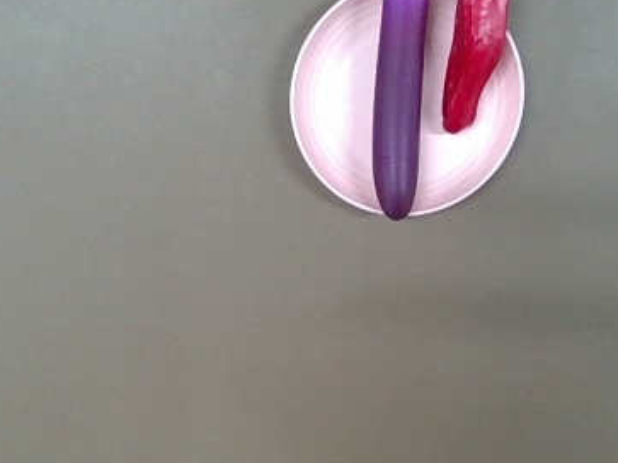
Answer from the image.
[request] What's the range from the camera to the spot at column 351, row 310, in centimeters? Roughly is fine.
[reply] 64 cm
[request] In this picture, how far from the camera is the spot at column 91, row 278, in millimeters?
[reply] 632 mm
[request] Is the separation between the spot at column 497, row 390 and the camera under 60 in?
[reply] yes
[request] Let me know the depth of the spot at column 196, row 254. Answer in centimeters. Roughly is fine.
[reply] 63 cm
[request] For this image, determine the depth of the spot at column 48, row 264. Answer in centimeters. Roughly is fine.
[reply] 63 cm
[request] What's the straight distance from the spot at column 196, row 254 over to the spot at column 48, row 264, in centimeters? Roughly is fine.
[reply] 14 cm
